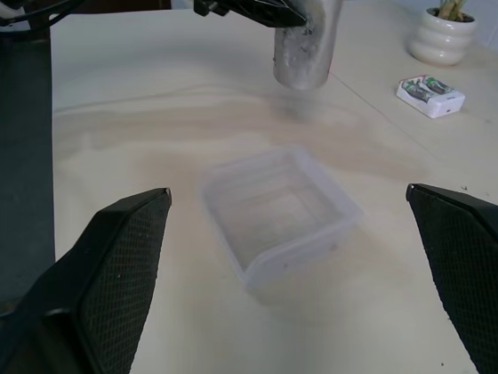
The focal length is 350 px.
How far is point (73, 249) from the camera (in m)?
0.07
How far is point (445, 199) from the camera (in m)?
0.09
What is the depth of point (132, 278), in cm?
7.3
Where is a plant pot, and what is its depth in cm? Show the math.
Position in the image: (442, 41)
Edge pixels: (417, 32), (468, 46)
Size in pixels = √((468 - 417)² + (46 - 32)²) = 53 px
Physical size ≈ 9.4 cm
Depth = focal length · physical size / size in pixels = 350 · 9.4 / 53 = 62.1 cm
